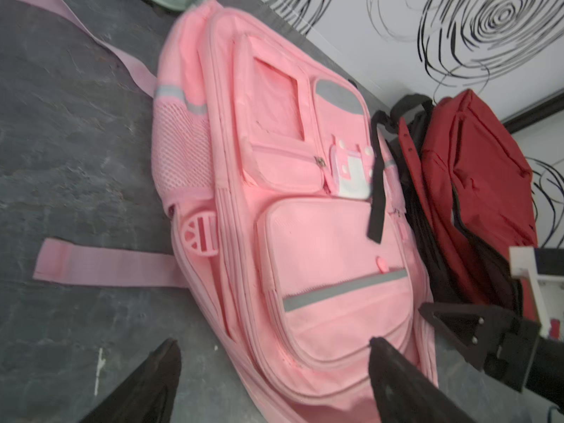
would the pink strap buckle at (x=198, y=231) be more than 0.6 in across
yep

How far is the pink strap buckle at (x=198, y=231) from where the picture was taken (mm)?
177

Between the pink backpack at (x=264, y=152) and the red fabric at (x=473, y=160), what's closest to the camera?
pink backpack

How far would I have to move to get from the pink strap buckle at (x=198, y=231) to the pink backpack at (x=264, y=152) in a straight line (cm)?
9.2

